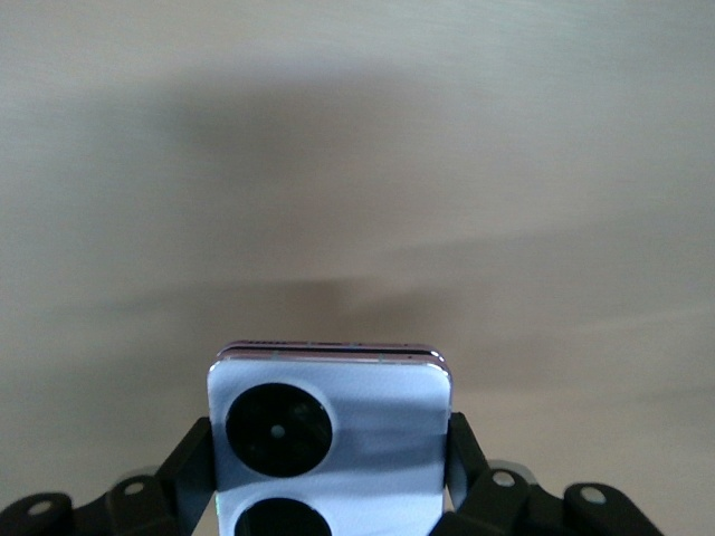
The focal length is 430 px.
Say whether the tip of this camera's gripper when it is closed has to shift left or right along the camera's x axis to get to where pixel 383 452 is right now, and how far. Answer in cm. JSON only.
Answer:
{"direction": "right", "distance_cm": 1.8}

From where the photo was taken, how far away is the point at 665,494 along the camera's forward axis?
27.1 cm

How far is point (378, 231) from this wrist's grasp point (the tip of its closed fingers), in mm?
88

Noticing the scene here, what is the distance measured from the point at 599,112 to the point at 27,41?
0.231m

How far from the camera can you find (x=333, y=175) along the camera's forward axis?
0.190 meters

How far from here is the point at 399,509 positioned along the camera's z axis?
0.134 m

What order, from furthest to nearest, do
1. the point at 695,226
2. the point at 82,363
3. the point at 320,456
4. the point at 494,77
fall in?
the point at 82,363, the point at 695,226, the point at 494,77, the point at 320,456

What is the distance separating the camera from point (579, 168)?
188 mm

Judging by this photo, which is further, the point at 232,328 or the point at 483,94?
the point at 232,328

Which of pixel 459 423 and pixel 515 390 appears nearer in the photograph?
pixel 459 423

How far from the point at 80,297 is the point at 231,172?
0.345 feet

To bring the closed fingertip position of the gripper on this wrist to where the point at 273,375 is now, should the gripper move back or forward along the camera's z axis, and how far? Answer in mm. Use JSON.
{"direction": "back", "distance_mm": 37}

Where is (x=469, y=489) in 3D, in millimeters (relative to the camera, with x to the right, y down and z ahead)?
(29, 59, 114)

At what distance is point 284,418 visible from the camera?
4.98 inches

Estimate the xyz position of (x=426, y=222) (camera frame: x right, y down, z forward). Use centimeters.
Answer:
(3.0, -2.2, 19.9)

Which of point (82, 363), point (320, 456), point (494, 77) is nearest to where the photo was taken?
point (320, 456)

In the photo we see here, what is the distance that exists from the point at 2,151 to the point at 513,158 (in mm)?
222

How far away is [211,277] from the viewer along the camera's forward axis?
0.691 feet

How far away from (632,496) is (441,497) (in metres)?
0.215

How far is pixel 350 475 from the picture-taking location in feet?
0.432

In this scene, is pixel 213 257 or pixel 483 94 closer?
pixel 483 94

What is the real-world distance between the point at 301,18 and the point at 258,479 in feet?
0.540

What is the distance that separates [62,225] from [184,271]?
59mm

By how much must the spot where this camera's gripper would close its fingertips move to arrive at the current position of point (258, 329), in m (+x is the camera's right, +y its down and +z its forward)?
(-0.042, -0.029, 0.059)

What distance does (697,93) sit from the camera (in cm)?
17.4

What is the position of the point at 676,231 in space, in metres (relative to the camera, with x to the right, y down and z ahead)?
(0.147, -0.018, 0.199)

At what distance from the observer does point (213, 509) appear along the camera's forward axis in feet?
0.908
